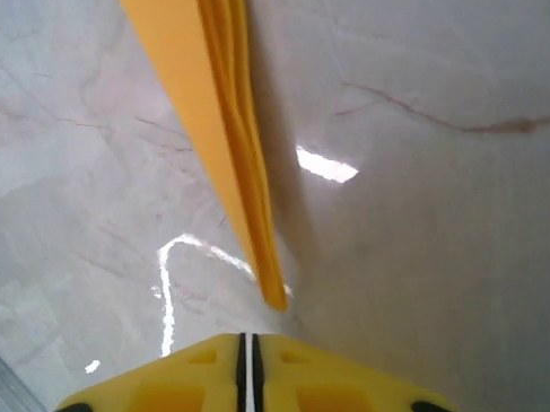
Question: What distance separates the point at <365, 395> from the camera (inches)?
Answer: 2.7 in.

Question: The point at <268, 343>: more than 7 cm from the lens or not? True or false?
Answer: True.

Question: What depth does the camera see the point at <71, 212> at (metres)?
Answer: 0.138 m.

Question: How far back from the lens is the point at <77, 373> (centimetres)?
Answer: 20.0 cm.

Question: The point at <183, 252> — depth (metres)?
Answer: 0.110 m.

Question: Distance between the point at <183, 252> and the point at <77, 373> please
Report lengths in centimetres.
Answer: 13.1 cm.

